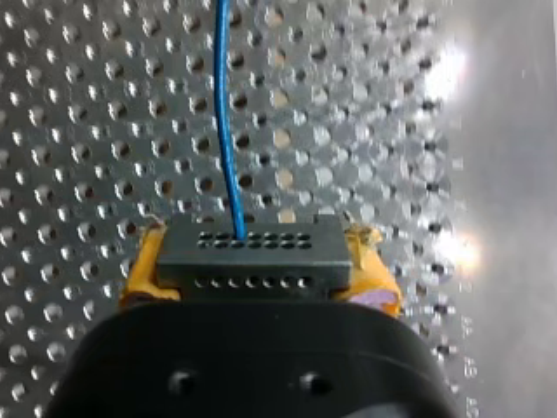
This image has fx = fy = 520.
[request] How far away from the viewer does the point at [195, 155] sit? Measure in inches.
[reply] I'd estimate 10.1 in.
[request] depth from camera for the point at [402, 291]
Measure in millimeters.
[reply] The point at [402, 291] sits about 257 mm away.
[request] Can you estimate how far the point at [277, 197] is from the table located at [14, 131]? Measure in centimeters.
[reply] About 13.6 cm apart.
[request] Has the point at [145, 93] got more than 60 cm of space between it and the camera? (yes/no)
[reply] No.
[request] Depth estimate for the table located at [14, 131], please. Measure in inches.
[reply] 10.1 in or so.
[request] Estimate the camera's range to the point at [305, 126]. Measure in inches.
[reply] About 10.1 in from the camera.
